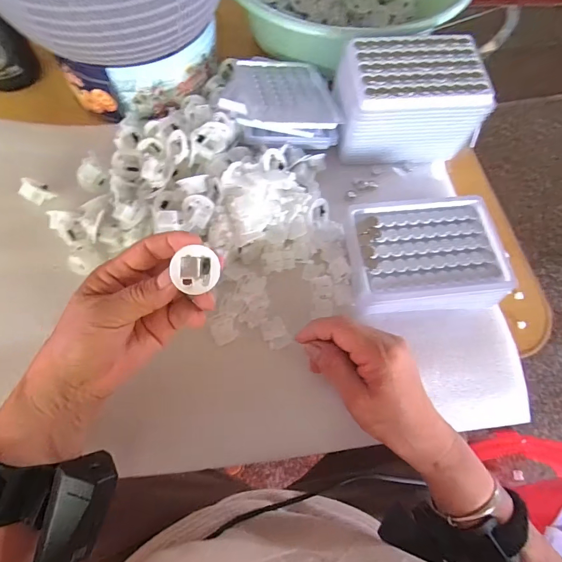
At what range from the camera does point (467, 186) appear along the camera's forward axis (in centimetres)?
42.6

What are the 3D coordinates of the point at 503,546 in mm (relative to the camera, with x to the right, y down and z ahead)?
(156, 186, 260)

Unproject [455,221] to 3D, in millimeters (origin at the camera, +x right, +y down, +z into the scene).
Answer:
(163, -55, 345)

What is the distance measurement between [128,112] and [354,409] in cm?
39.8

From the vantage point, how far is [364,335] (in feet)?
0.889

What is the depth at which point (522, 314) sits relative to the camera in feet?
1.186

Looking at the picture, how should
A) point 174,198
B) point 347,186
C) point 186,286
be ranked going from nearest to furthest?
point 186,286, point 174,198, point 347,186

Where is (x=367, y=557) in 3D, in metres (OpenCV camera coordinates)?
(0.058, 0.185, 0.247)

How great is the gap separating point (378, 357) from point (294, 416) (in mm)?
101

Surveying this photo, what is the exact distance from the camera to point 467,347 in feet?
1.102

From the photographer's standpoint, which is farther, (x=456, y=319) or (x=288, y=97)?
(x=288, y=97)

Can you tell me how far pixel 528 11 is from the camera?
5.505ft

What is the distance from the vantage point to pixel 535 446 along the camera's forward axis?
80.0 centimetres

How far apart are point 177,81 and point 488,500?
1.593 feet

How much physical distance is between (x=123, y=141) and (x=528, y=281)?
443mm

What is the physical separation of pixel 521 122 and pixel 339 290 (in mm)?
1713

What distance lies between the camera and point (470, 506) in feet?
0.866

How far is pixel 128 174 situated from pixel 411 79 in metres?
0.293

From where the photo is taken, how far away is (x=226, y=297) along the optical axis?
347 mm

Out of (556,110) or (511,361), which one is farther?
(556,110)

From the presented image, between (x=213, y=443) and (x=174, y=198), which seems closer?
(x=213, y=443)

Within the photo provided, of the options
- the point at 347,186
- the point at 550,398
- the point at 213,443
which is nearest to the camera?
the point at 213,443

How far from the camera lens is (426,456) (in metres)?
0.264
